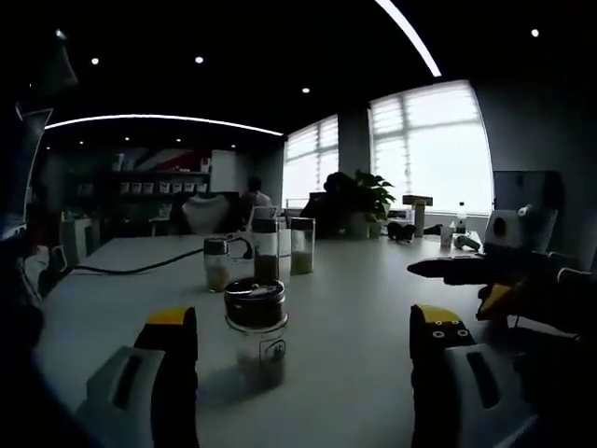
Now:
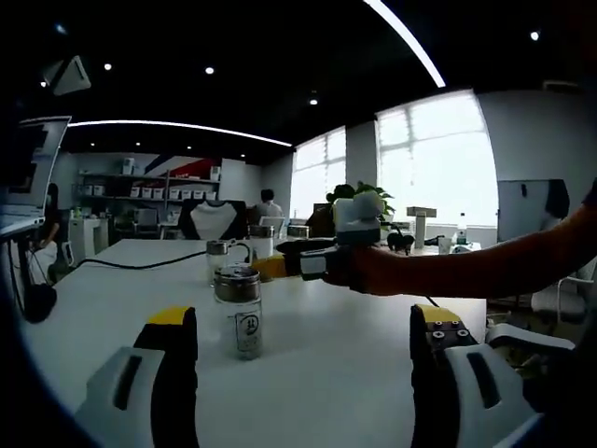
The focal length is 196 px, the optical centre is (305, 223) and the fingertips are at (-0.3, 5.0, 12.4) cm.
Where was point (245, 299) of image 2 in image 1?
[271, 321]
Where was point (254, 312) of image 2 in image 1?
[281, 336]
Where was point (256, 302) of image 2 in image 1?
[282, 326]
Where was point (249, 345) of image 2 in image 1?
[275, 373]
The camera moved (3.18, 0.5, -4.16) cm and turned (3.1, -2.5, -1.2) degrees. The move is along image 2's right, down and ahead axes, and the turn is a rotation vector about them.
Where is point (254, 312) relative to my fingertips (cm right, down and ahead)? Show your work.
Same point in image 1: (281, 336)
Lens distortion: too large to triangulate
Depth by eye ≈ 15.8 cm
Right of the camera ≈ -4.5 cm
Down from the camera ≈ 7.9 cm
From the fingertips = (right, down, depth) - fingertips = (-4.5, 7.9, 15.8) - (-0.3, 5.0, 12.4) = (-4.2, 2.9, 3.4) cm
If I closed now, would that point be between the fingertips? no
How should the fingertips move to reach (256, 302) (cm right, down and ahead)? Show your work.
Same point in image 1: (282, 326)
Lens distortion: small
With the camera's turn undone = (282, 326) rotated by (-3.1, 2.5, 1.2) degrees = (288, 339)
Parallax in y = 339 - 302 = 37 px
Pixels from centre = 339 - 223 = 116 px
Depth = (focal length · move down - pixels from centre · move ahead) / parallax = (196 · 0.5 - 116 · (-4.16)) / 37 = (98 - (-482.56)) / 37 = 580.56 / 37 = 15.7 cm
Right of the camera ≈ -4.2 cm
Down from the camera ≈ 6.9 cm
From the fingertips = (right, down, depth) - fingertips = (-4.2, 6.9, 15.7) - (-0.3, 5.0, 12.4) = (-3.9, 1.9, 3.3) cm
If I closed now, would that point be between the fingertips? no
